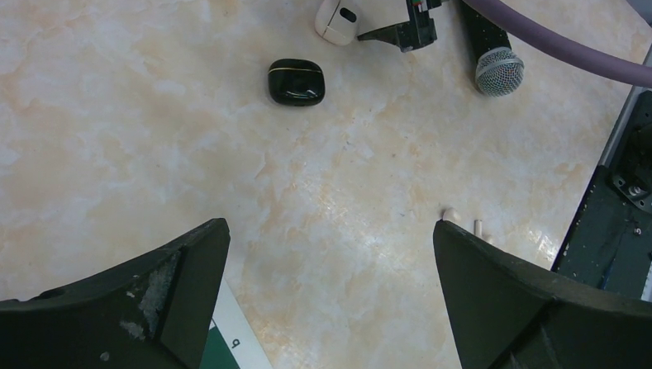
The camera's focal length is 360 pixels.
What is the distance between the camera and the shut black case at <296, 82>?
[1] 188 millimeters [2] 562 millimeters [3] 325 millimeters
3
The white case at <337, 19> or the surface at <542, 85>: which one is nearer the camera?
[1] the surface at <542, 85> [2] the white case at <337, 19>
2
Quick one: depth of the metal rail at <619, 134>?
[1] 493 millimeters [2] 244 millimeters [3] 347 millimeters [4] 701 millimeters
1
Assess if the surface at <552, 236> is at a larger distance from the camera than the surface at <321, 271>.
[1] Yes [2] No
1
